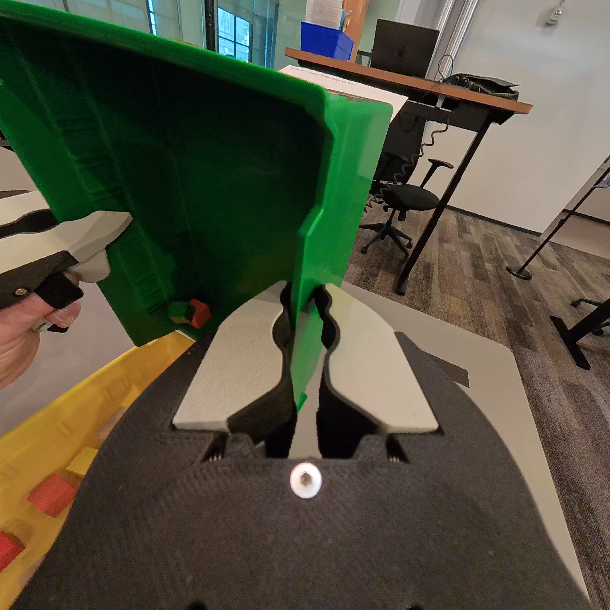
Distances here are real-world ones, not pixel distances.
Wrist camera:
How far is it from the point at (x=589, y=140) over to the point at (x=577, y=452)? 3909 mm
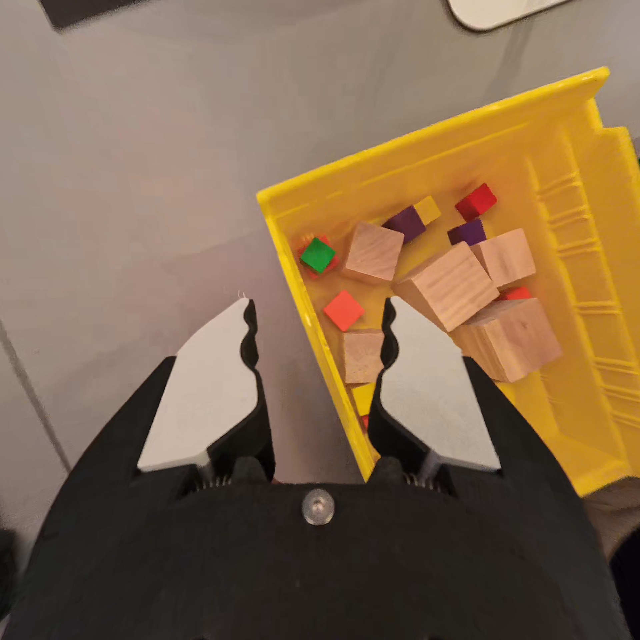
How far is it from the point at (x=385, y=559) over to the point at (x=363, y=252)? 189 mm
